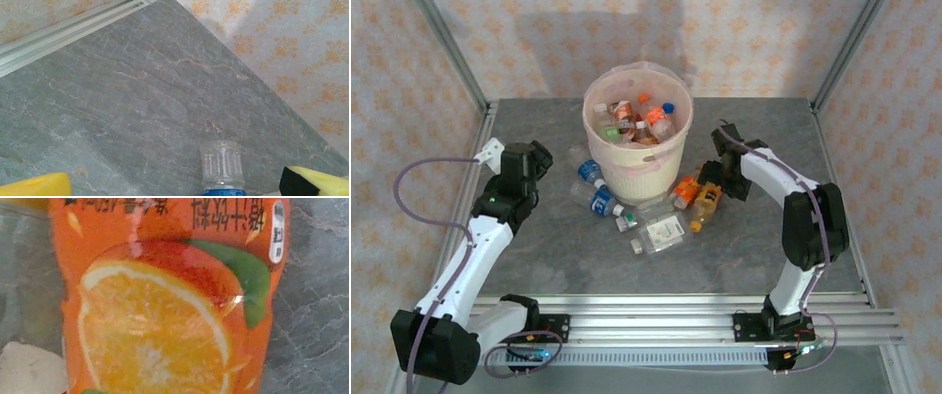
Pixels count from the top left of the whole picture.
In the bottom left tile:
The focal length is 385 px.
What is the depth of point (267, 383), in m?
0.150
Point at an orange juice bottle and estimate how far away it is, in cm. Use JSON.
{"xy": [161, 368], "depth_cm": 8.8}
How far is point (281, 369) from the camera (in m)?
0.148
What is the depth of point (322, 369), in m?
0.146
